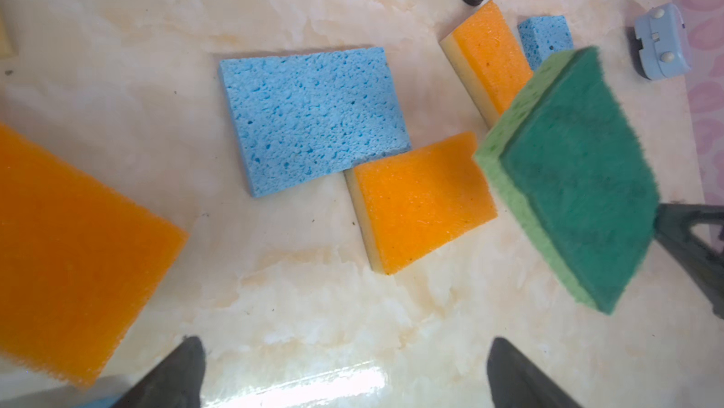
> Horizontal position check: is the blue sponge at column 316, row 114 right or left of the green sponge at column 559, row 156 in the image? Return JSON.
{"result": "left"}
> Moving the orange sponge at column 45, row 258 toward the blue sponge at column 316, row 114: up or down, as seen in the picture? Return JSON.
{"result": "up"}
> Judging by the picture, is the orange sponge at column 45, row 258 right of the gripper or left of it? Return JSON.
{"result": "left"}
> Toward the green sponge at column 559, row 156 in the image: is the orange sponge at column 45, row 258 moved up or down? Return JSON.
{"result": "up"}
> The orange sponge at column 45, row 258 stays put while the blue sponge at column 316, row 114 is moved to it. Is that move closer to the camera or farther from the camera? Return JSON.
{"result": "closer"}
